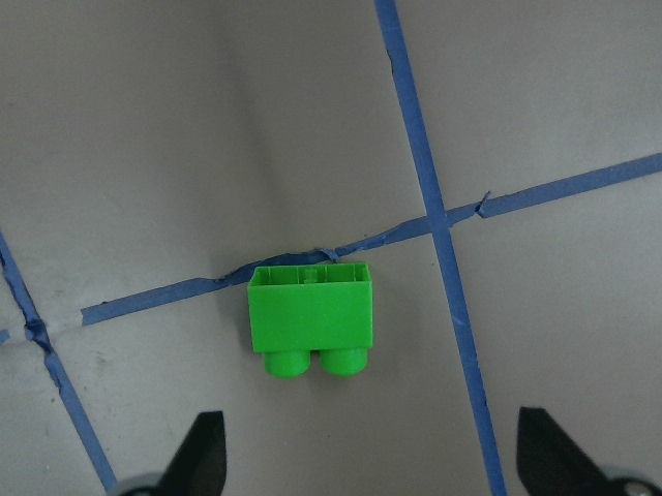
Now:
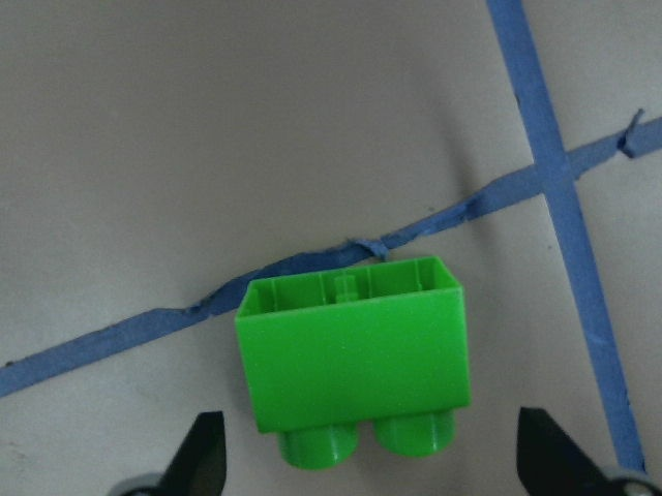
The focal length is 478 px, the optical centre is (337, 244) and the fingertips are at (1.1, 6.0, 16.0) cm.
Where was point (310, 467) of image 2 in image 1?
[280, 375]
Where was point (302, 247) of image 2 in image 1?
[288, 250]
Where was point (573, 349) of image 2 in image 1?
[444, 326]
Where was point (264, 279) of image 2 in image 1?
[264, 266]
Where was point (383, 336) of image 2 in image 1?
[327, 304]
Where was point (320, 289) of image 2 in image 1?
[296, 275]
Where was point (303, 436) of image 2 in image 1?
[277, 356]
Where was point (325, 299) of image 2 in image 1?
[298, 281]
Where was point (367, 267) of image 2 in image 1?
[325, 265]
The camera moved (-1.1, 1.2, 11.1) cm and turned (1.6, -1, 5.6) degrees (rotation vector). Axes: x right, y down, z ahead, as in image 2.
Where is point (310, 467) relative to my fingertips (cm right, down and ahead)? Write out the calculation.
Same point in image 1: (280, 375)
Lens distortion: small
Corrected for the turn = (280, 375) rotated by (-1.6, 1, -5.6) degrees = (302, 394)
Disparity in y = 394 - 467 = -73 px
Pixels from centre = 394 - 244 = 150 px
Depth = (focal length · move down - pixels from centre · move ahead) / disparity = (478 · 1.2 - 150 · 11.1) / (-73) = (573.6 - 1665) / (-73) = -1091.4 / (-73) = 15.0 cm
Right of the camera = (x - centre x) · depth / focal length = (310 - 337) · 15.0 / 478 = -0.8 cm
Down from the camera = (y - centre y) · depth / focal length = (467 - 244) · 15.0 / 478 = 7.0 cm
Offset = (right, down, depth) - fingertips = (-0.8, 7.0, 15.0) - (1.1, 6.0, 16.0) = (-1.9, 1.0, -1.0) cm
Between the fingers? yes
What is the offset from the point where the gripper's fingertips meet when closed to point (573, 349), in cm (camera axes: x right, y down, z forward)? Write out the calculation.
Same point in image 1: (444, 326)
Lens distortion: small
Corrected for the turn = (444, 326) rotated by (-1.6, 1, -5.6) degrees = (462, 329)
Disparity in x = 462 - 573 = -111 px
Pixels from centre = 462 - 337 = 125 px
Depth = (focal length · move right - pixels from centre · move ahead) / disparity = (478 · (-1.1) - 125 · 11.1) / (-111) = (-525.8 - 1387.5) / (-111) = -1913.3 / (-111) = 17.2 cm
Right of the camera = (x - centre x) · depth / focal length = (573 - 337) · 17.2 / 478 = 8.5 cm
Down from the camera = (y - centre y) · depth / focal length = (349 - 244) · 17.2 / 478 = 3.8 cm
Offset = (right, down, depth) - fingertips = (8.5, 3.8, 17.2) - (1.1, 6.0, 16.0) = (7.4, -2.2, 1.2) cm
Between the fingers? no
